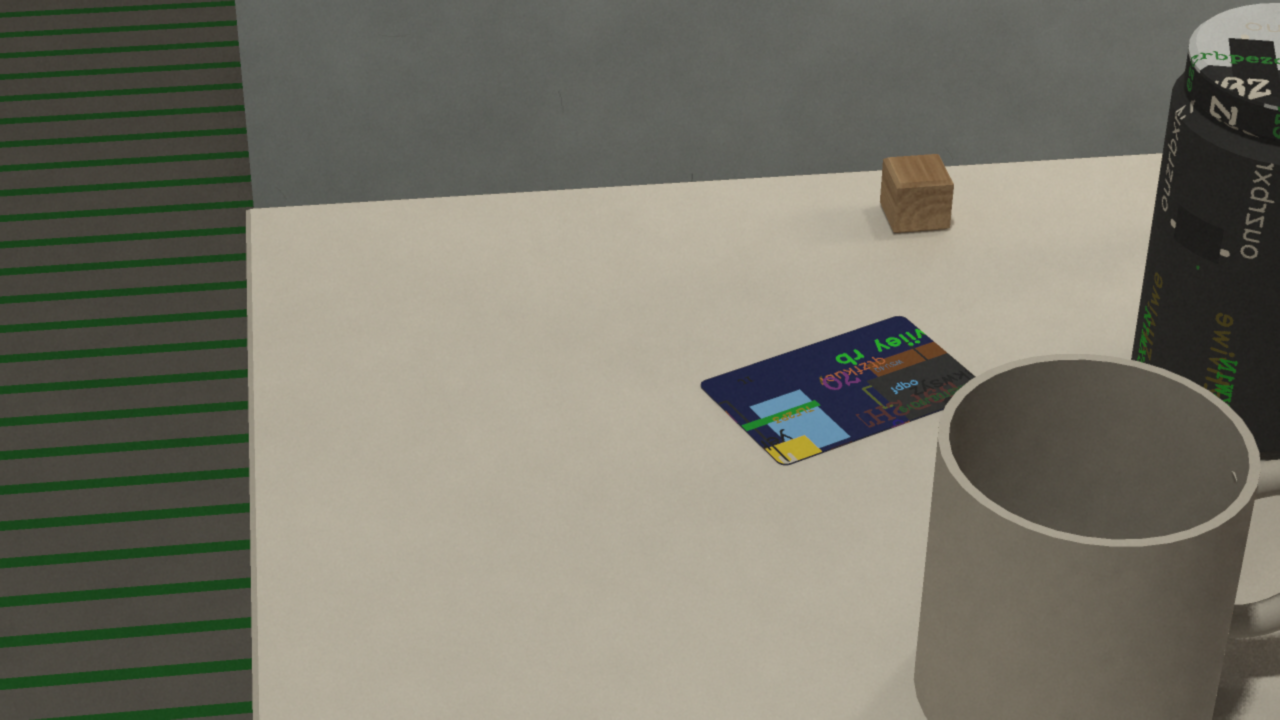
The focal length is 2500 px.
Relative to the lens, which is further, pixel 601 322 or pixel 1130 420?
pixel 601 322

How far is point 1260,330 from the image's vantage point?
797mm

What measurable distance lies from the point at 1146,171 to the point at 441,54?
1.532 ft

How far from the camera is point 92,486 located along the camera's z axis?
202.1 cm

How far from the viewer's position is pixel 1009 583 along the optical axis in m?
0.669

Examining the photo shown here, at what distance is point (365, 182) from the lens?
1.362 m

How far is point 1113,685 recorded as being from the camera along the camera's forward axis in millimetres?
678

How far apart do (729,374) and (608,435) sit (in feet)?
0.177

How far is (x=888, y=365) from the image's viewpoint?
0.869m

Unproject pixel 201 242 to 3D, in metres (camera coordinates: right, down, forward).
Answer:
(-0.408, -0.109, 2.323)

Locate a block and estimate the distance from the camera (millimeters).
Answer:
(916, 193), 931 millimeters

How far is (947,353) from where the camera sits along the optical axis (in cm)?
87.5

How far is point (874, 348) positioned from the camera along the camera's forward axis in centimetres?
87.7

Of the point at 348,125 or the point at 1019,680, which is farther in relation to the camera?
the point at 348,125

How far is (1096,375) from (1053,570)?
84 mm

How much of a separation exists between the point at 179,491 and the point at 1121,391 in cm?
139.6

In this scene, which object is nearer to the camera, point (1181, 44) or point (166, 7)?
point (1181, 44)

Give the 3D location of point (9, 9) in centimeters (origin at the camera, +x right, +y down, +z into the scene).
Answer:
(-68.2, -37.9, 270.1)
